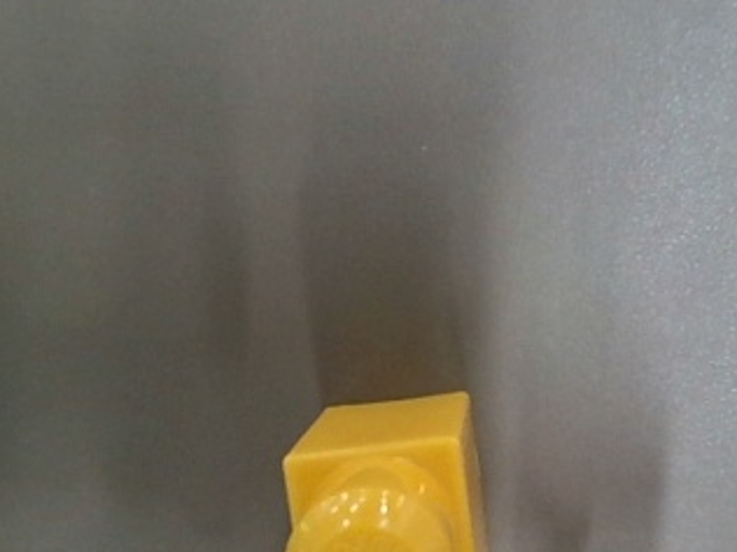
What depth would a depth sensor at the camera report for the spot at <651, 33>?
It's 17.4 cm away.
Check: the spot at <658, 534> nearer than 40 cm to camera?
Yes
Estimate the distance between the camera and the spot at <588, 136>.
That's 17.7 cm.
From the camera, how far is the spot at <173, 322>?
Maybe 19.3 cm.
please estimate depth for the spot at <94, 480>
Looks like 19.8 cm.
